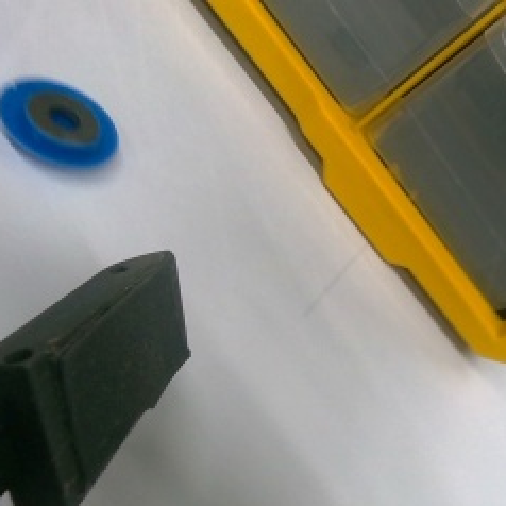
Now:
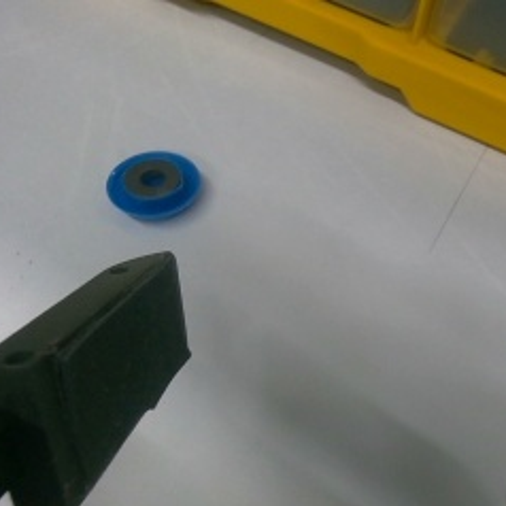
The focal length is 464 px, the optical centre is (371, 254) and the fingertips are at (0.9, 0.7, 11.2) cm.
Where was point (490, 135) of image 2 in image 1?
[376, 235]
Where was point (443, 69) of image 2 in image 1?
[367, 164]
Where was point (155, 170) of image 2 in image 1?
[70, 112]
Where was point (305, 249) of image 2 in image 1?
[197, 269]
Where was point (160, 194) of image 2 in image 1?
[66, 140]
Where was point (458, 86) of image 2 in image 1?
[371, 184]
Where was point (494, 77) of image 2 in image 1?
[398, 191]
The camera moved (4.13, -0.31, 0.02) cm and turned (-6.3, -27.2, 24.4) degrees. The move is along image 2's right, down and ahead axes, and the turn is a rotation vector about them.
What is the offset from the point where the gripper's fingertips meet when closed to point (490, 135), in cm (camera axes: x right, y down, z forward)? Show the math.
Same point in image 1: (376, 235)
Lens distortion: small
Corrected for the turn = (376, 235) rotated by (6.3, 27.2, -24.4) degrees = (588, 127)
Parallax in x = 588 − 490 = 98 px
Pixels from centre = 588 − 371 = 217 px
Depth = (focal length × move right − pixels from centre × move ahead) ÷ parallax = (464 × 4.13 − 217 × 0.02) ÷ 98 = (1916.32 − 4.34) ÷ 98 = 1911.98 ÷ 98 = 19.5 cm
Right of the camera = (x − centre x) × depth ÷ focal length = (490 − 371) × 19.5 ÷ 464 = 5.0 cm
Down from the camera = (y − centre y) × depth ÷ focal length = (135 − 254) × 19.5 ÷ 464 = -5.0 cm
Offset = (right, down, depth) − fingertips = (5.0, -5.0, 19.5) − (0.9, 0.7, 11.2) = (4.1, -5.7, 8.3) cm
Is that point where the fingertips would close? no
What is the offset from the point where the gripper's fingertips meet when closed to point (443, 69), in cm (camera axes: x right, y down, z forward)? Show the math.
Same point in image 1: (367, 164)
Lens distortion: small
Corrected for the turn = (367, 164) rotated by (6.3, 27.2, -24.4) degrees = (544, 59)
Parallax in x = 544 − 443 = 101 px
Pixels from centre = 544 − 371 = 173 px
Depth = (focal length × move right − pixels from centre × move ahead) ÷ parallax = (464 × 4.13 − 173 × 0.02) ÷ 101 = (1916.32 − 3.46) ÷ 101 = 1912.86 ÷ 101 = 18.9 cm
Right of the camera = (x − centre x) × depth ÷ focal length = (443 − 371) × 18.9 ÷ 464 = 2.9 cm
Down from the camera = (y − centre y) × depth ÷ focal length = (69 − 254) × 18.9 ÷ 464 = -7.5 cm
Offset = (right, down, depth) − fingertips = (2.9, -7.5, 18.9) − (0.9, 0.7, 11.2) = (2.0, -8.2, 7.7) cm
Is that point where the fingertips would close? no
